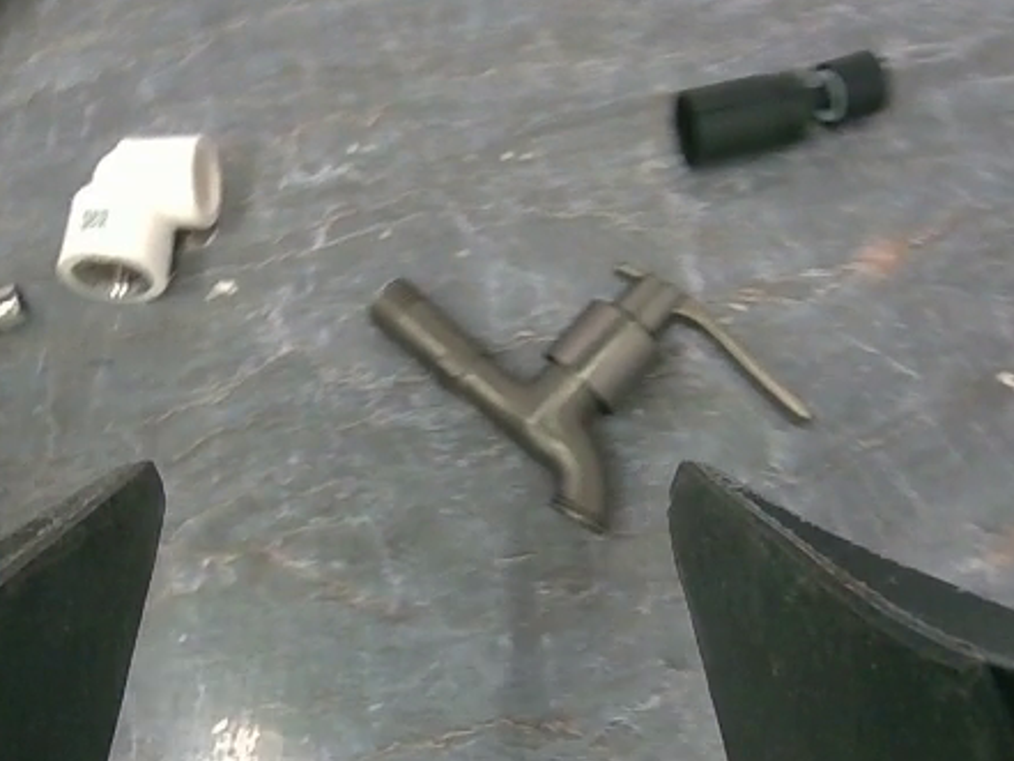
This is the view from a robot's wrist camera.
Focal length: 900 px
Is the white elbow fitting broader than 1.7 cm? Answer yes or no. yes
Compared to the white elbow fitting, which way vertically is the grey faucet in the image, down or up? down
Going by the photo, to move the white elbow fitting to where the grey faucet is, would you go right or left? right
